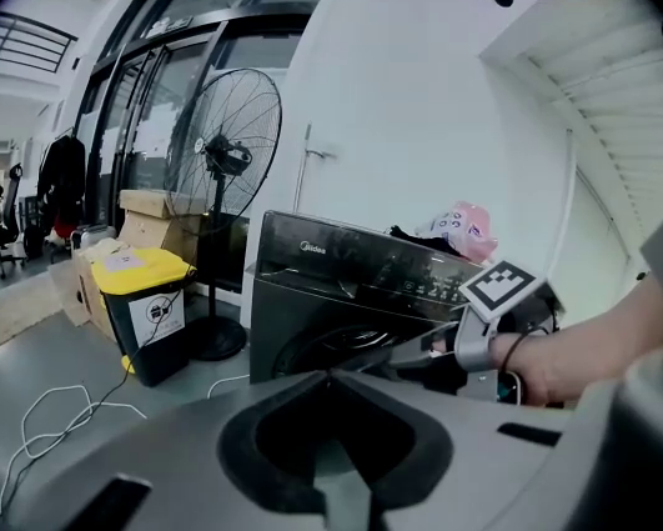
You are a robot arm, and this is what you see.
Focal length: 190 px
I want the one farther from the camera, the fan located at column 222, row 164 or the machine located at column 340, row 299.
The fan
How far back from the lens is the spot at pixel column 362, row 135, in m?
0.939 metres
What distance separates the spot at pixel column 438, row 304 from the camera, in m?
0.346 metres
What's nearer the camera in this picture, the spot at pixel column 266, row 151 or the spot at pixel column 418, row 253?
The spot at pixel column 418, row 253
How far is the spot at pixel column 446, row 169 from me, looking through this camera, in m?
0.964 metres
